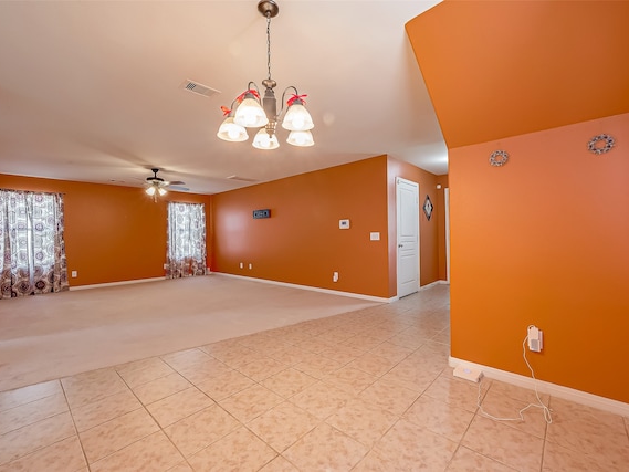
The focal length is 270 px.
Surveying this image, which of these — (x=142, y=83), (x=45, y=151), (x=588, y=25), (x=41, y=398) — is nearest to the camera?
(x=588, y=25)

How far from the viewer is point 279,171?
5.82 m

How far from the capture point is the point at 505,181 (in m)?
2.13

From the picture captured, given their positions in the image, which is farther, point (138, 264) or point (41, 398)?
point (138, 264)

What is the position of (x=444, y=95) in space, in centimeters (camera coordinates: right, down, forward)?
(99, -106, 204)

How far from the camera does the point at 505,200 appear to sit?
6.99ft

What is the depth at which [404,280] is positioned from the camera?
4974mm

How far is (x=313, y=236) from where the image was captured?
5.72 m

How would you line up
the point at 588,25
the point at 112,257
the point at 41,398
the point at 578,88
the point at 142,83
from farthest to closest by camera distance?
1. the point at 112,257
2. the point at 142,83
3. the point at 41,398
4. the point at 578,88
5. the point at 588,25

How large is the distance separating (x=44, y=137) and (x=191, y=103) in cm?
248

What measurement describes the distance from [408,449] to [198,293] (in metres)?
5.22

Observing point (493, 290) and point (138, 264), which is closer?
point (493, 290)

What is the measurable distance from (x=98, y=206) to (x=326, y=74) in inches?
272

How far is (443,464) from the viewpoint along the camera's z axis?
1.37 m

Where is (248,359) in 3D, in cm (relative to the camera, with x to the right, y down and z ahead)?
(-62, 117, 260)

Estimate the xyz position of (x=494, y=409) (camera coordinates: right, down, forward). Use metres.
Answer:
(1.21, 1.16, 1.80)

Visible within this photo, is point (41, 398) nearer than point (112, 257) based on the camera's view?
Yes

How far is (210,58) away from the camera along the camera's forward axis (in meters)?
2.07

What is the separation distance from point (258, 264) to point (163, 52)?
5521 mm

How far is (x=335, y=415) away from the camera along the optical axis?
177cm

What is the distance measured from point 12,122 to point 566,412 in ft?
19.0

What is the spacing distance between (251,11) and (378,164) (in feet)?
11.0

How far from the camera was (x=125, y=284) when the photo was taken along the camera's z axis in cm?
692
